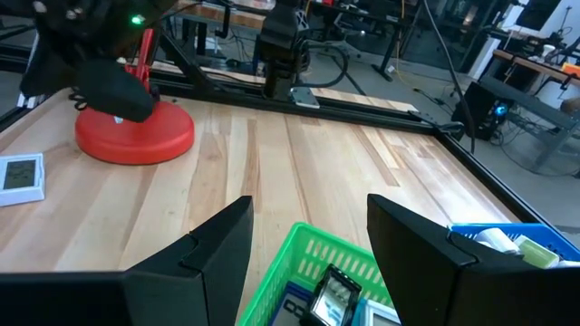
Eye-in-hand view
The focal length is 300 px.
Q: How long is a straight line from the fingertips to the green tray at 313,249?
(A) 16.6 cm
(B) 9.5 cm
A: A
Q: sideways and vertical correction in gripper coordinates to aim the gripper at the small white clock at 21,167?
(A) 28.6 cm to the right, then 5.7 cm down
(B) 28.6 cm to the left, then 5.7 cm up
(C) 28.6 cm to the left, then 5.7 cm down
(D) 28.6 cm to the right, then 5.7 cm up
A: C
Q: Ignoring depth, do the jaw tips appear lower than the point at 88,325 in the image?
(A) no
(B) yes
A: A
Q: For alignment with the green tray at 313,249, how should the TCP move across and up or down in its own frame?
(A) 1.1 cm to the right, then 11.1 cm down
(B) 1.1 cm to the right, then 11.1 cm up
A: A
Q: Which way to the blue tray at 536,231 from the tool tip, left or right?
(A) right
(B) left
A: A
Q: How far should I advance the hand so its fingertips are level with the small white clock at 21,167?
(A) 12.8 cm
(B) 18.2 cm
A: B
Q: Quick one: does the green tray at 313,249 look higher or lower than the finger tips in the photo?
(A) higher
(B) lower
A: B
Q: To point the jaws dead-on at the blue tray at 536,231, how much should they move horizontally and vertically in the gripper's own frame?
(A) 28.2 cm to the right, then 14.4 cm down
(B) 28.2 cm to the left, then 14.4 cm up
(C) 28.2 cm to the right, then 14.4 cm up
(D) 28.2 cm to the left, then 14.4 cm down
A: A
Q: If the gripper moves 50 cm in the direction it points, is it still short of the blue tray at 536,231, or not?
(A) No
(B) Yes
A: A
